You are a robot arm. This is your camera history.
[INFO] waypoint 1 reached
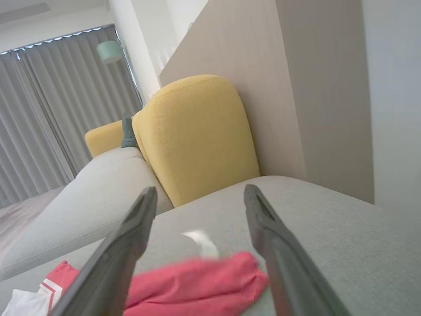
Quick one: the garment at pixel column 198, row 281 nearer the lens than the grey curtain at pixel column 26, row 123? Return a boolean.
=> true
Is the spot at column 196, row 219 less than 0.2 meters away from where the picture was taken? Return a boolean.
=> false
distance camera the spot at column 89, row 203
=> 0.771 meters from the camera.
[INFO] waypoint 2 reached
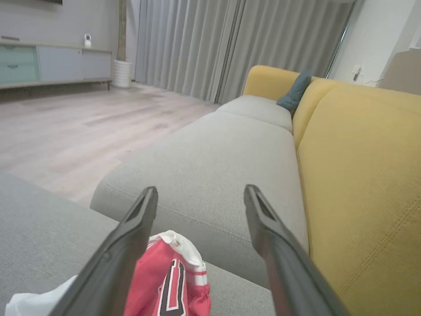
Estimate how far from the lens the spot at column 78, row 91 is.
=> It's about 2.608 meters away.
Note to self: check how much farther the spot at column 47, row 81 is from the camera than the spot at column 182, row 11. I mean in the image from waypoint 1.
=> The spot at column 47, row 81 is farther by 1.571 meters.
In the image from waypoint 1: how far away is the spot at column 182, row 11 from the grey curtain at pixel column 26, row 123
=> The distance is about 3.031 meters.
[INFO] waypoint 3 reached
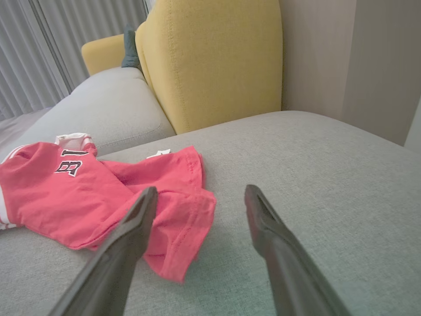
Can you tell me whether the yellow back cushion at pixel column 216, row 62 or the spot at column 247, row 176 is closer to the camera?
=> The spot at column 247, row 176 sits closer.
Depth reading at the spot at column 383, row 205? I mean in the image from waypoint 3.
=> 0.219 meters from the camera.
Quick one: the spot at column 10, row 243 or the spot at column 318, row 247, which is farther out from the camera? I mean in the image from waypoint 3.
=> The spot at column 10, row 243.
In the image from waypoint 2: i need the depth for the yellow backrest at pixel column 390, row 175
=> The depth is 0.357 meters.
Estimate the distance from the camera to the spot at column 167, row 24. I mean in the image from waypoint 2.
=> Depth: 3.531 meters.
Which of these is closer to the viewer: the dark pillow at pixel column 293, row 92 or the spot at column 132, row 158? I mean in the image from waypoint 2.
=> It looks like the spot at column 132, row 158 is nearer.
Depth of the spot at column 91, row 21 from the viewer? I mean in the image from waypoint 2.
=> The depth is 2.775 meters.
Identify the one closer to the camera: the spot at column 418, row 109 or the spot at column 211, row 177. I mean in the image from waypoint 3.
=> That's the spot at column 211, row 177.
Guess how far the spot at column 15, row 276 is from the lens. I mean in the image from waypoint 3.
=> Around 0.187 meters.
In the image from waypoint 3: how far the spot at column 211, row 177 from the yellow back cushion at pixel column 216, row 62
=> It comes to 0.347 meters.
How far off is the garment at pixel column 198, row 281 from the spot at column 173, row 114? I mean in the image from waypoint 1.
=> Roughly 0.458 meters in a straight line.
